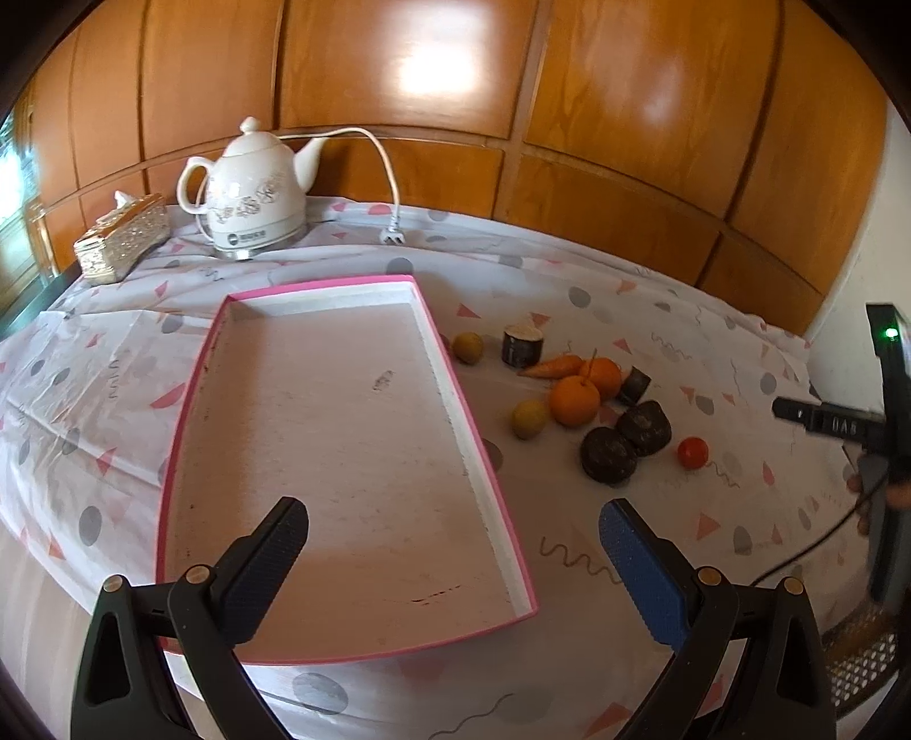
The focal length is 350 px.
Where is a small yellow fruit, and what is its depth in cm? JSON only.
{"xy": [529, 417], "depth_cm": 24.2}
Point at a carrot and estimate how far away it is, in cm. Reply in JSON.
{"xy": [564, 366], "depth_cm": 29.8}
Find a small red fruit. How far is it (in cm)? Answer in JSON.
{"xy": [694, 451], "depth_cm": 24.7}
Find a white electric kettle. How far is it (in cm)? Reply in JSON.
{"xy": [254, 206], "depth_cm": 34.7}
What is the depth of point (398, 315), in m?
0.323
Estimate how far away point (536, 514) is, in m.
0.209
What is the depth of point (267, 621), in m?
0.136
